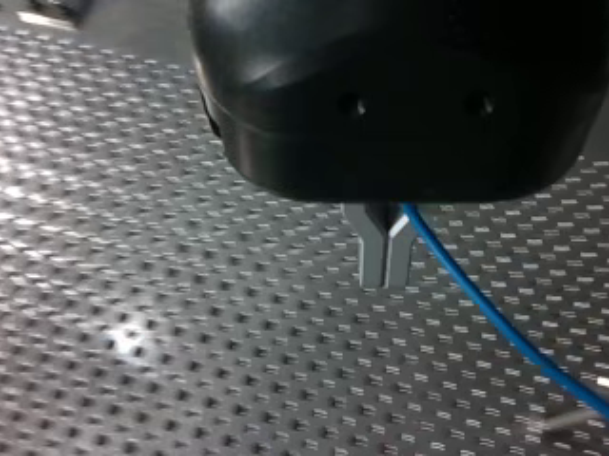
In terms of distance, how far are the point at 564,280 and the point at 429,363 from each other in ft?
0.390

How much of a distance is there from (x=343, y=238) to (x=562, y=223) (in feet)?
0.545

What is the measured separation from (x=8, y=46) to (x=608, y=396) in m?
0.548

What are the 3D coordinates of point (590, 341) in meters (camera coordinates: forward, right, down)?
(0.392, 0.200, 0.079)

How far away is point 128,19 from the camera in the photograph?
523 millimetres

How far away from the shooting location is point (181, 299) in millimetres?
417

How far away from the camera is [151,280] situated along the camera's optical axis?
0.424 m

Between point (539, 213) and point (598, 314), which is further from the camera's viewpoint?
point (539, 213)

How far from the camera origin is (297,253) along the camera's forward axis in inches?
16.84

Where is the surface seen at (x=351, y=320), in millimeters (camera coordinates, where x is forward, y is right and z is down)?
(407, 33, 66)

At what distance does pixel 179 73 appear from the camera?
0.498 metres

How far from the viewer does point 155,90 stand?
1.613ft

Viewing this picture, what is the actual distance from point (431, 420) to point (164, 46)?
373mm

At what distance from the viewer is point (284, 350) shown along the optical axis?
0.399m

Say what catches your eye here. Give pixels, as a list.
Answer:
- blue cable [501, 329]

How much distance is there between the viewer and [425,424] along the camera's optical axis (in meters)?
0.377

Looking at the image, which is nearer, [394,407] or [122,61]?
[394,407]

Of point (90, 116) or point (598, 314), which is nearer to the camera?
point (598, 314)
